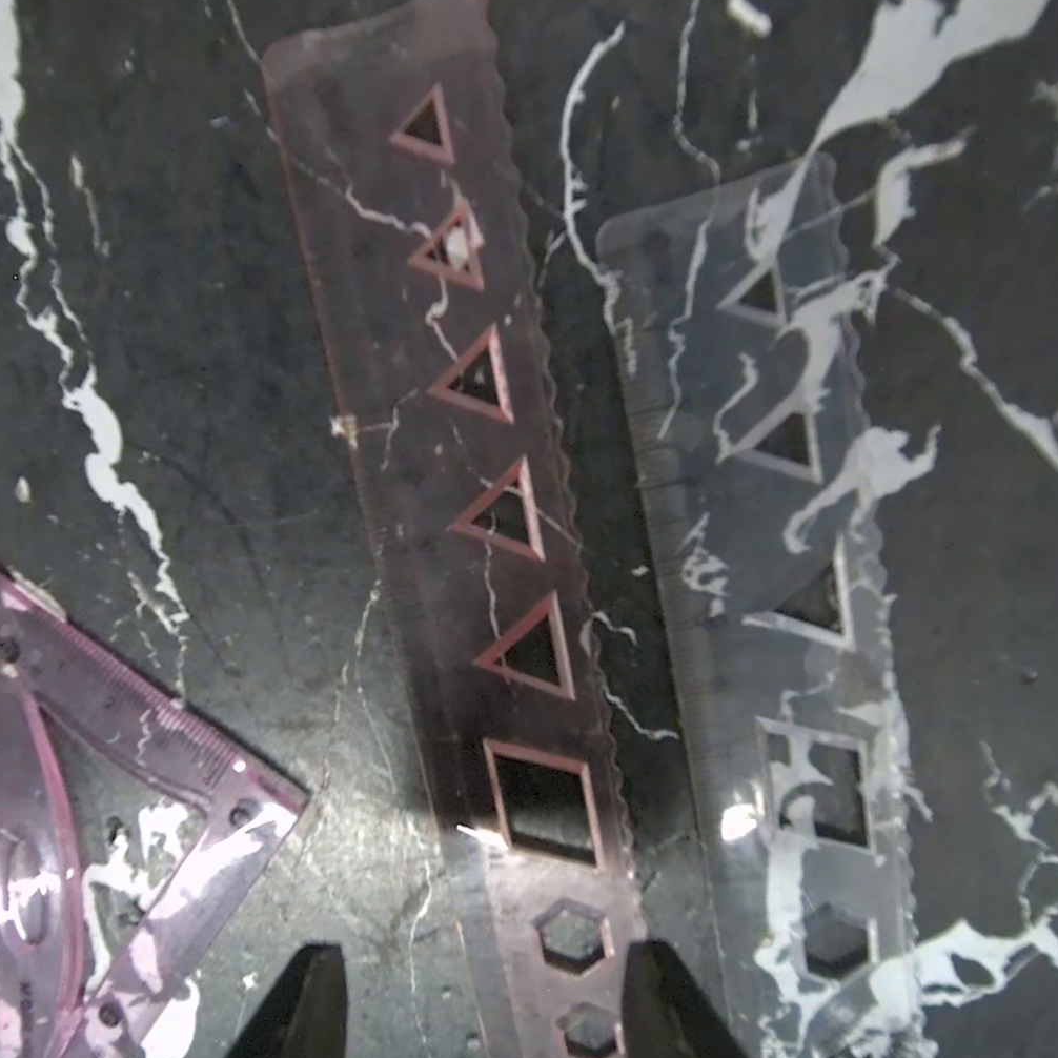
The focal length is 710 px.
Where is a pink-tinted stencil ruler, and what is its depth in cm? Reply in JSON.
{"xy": [386, 90], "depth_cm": 9.5}
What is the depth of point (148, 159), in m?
0.100
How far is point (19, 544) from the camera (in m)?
0.115
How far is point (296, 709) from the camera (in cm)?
11.6
